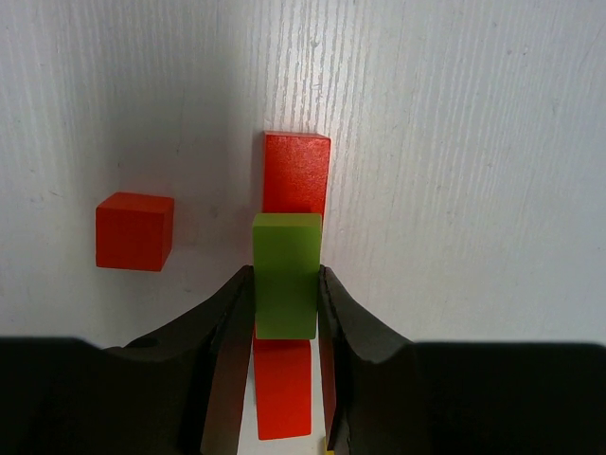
Question: To remove the red block near (133, 223) from the shot by discarding one half, left or right, which half goes?
Answer: Left

Question: Is it untrue that the red bar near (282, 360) is not right of the red block near (133, 223)?
Answer: Yes

